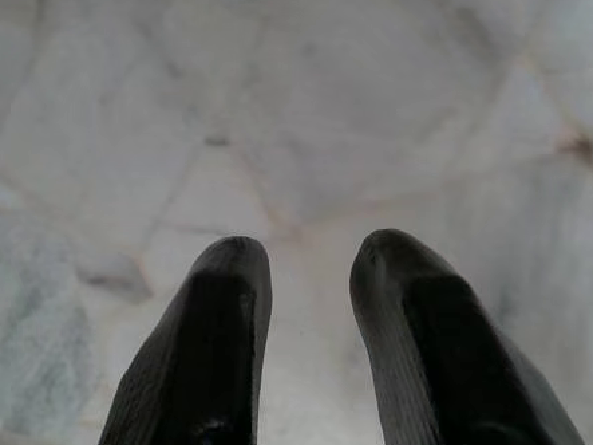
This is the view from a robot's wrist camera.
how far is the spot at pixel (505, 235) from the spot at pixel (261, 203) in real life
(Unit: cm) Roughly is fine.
~31 centimeters.

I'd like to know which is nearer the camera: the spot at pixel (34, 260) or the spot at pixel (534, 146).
The spot at pixel (534, 146).

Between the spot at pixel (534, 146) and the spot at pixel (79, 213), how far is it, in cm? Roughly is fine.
~64 centimeters.

